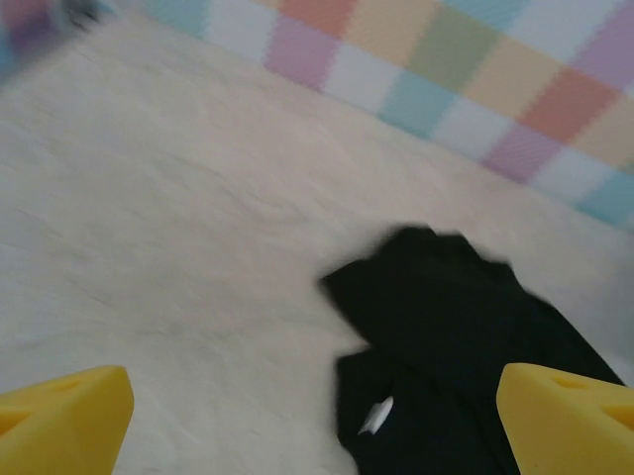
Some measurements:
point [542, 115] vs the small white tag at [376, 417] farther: Point [542, 115]
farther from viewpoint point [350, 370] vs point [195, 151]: Point [195, 151]
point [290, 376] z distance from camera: 11.8 inches
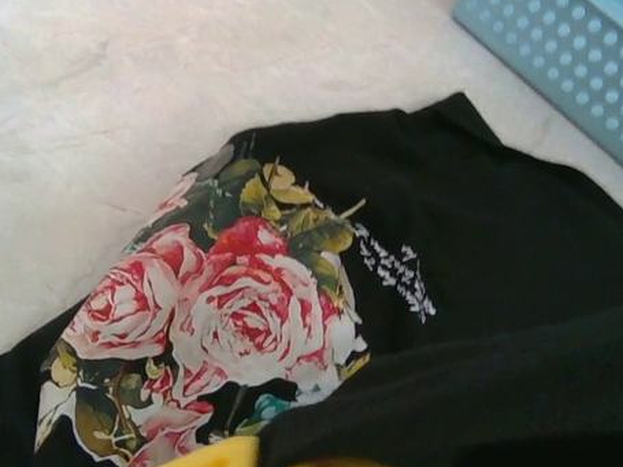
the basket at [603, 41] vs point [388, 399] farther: The basket at [603, 41]
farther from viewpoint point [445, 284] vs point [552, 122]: Point [552, 122]
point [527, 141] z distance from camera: 17.1 inches
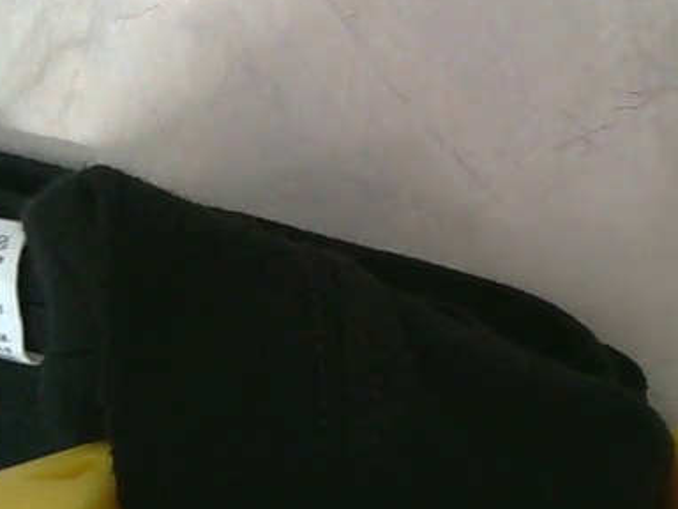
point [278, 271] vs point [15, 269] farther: Point [15, 269]
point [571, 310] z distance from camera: 3.7 inches
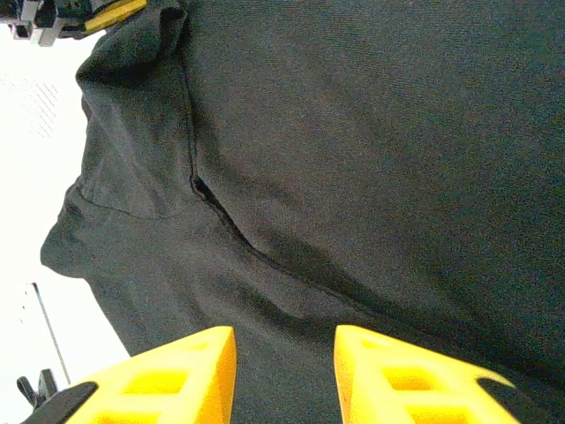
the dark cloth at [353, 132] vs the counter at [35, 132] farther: The counter
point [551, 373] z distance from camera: 3.4 inches
